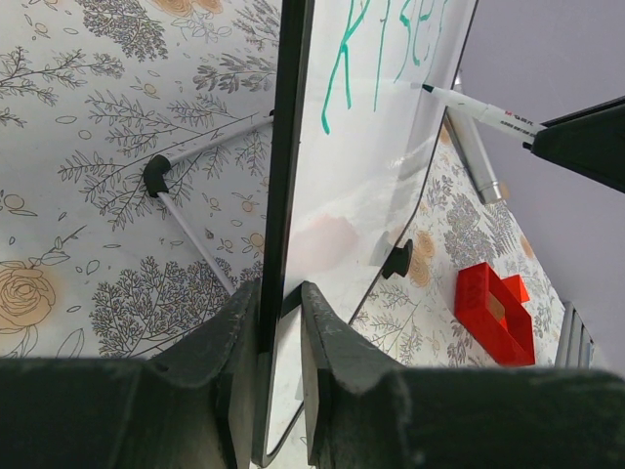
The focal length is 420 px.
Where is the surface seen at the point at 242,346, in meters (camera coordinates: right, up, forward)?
(-0.015, -0.023, 0.087)

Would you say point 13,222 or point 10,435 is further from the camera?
point 13,222

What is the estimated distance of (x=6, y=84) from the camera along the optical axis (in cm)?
19.5

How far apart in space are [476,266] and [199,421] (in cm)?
44.8

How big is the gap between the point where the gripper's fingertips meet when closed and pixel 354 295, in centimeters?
10.0

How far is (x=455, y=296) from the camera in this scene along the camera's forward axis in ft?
1.464

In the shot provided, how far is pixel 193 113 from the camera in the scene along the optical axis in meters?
0.279

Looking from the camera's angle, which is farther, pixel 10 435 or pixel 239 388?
pixel 239 388

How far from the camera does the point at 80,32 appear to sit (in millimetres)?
238

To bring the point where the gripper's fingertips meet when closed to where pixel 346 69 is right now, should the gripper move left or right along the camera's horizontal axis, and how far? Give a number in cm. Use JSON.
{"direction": "right", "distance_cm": 2.1}

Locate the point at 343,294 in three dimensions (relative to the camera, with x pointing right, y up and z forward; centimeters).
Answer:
(1.5, -3.0, 21.1)

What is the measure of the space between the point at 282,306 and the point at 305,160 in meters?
0.045

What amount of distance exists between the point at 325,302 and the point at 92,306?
12.4cm

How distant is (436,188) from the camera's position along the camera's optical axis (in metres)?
0.523

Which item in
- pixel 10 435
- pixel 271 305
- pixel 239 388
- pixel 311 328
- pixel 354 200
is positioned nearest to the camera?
pixel 10 435

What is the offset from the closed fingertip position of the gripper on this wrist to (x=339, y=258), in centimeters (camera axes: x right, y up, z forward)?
(2.3, 1.0, 2.8)

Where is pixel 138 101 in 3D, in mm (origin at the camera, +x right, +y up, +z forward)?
(-107, 82, 250)

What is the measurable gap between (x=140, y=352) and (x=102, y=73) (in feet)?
0.533

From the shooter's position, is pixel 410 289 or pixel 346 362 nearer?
pixel 346 362

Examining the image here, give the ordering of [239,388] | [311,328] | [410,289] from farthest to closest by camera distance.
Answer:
[410,289] → [311,328] → [239,388]

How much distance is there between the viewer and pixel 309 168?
113 mm

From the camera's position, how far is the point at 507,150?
0.709m

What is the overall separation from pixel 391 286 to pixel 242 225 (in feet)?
0.517

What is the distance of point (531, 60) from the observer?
653 mm

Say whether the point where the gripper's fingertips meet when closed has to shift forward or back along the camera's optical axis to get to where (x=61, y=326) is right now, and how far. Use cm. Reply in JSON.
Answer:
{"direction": "forward", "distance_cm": 2.4}

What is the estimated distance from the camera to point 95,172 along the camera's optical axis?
212 mm

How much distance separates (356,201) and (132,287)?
118 mm
